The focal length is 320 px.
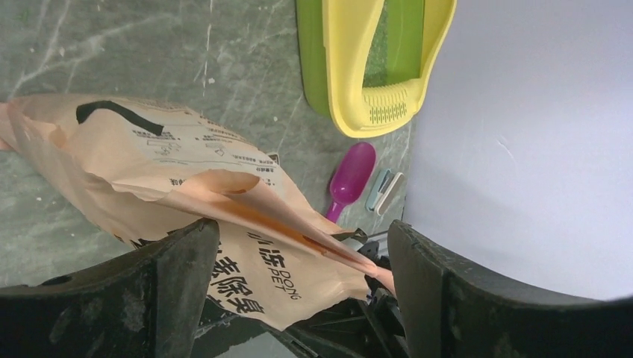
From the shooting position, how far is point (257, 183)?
0.136 metres

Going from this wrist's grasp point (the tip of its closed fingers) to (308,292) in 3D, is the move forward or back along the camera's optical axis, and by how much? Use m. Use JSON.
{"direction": "forward", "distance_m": 0.049}

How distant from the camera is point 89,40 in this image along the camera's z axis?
290 mm

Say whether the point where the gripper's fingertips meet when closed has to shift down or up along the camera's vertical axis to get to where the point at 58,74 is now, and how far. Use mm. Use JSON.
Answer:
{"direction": "up", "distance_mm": 110}

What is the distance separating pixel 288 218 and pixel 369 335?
14.3 centimetres

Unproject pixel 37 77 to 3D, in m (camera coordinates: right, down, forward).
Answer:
(-0.234, -0.087, 0.268)

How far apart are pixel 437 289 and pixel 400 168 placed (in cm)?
74.7

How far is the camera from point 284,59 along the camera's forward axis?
46.6cm

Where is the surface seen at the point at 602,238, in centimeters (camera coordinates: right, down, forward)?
(58.1, 11.6, 64.5)

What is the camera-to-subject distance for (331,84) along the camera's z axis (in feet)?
1.392

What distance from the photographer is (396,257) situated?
12.7 cm

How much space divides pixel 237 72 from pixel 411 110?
1.080 feet

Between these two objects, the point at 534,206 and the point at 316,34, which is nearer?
the point at 316,34

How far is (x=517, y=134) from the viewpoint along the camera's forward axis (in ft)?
2.426

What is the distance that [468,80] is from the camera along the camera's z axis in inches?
31.74

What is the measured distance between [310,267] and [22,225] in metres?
0.270

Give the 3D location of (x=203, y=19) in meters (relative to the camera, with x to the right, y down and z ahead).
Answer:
(-0.128, -0.185, 0.365)

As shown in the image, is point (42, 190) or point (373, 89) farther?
point (373, 89)

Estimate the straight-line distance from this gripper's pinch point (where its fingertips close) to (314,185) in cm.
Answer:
41.8

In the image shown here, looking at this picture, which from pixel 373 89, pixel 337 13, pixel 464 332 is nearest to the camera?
pixel 464 332

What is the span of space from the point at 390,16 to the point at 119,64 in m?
0.501

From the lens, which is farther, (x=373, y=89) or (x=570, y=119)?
(x=570, y=119)

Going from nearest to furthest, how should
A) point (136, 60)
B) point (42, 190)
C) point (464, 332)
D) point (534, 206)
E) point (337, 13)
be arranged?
point (464, 332), point (42, 190), point (136, 60), point (337, 13), point (534, 206)

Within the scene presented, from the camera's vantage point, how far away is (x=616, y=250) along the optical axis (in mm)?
632

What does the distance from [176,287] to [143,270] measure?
0.020 m

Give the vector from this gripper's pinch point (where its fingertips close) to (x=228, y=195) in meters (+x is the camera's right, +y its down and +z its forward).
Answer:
(-0.031, -0.011, -0.012)

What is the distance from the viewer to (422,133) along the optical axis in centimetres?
88.9
